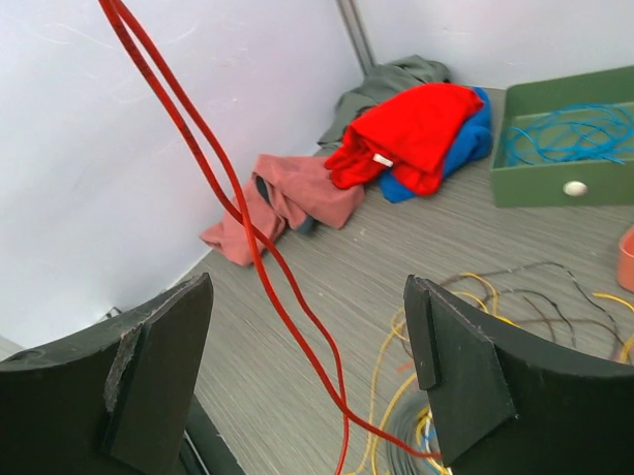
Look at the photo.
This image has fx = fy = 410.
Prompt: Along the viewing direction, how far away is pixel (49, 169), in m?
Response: 0.611 metres.

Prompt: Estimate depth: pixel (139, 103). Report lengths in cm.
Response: The camera is 65.3 centimetres from pixel (139, 103).

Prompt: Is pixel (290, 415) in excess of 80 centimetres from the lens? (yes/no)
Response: no

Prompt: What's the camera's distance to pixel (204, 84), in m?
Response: Around 0.703 metres.

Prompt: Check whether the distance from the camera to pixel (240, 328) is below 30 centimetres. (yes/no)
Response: no

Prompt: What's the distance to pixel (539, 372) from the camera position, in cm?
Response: I'd say 6.6 centimetres.

